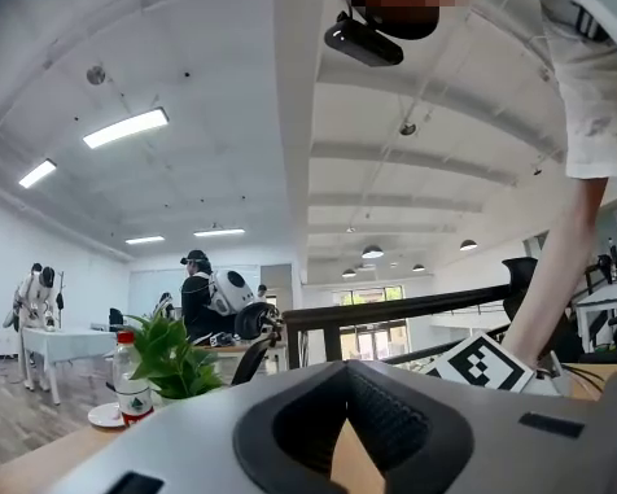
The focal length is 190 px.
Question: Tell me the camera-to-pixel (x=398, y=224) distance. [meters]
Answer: 6.16 meters

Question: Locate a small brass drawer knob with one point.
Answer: not in this picture

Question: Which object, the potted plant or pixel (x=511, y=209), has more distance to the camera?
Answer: pixel (x=511, y=209)

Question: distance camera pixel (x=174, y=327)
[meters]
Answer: 0.39 meters

